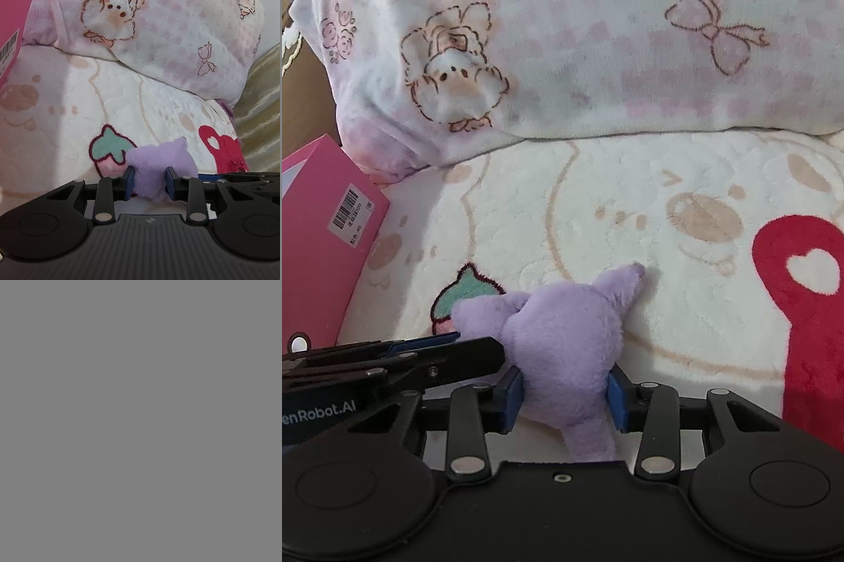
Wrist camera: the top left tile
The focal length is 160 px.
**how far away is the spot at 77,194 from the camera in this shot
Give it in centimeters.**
The spot at 77,194 sits about 7.8 cm away.

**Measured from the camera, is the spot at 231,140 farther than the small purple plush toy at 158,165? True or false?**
True.

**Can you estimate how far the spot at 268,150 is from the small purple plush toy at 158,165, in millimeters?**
Roughly 654 mm in a straight line.

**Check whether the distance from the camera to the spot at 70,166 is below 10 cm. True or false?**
False.

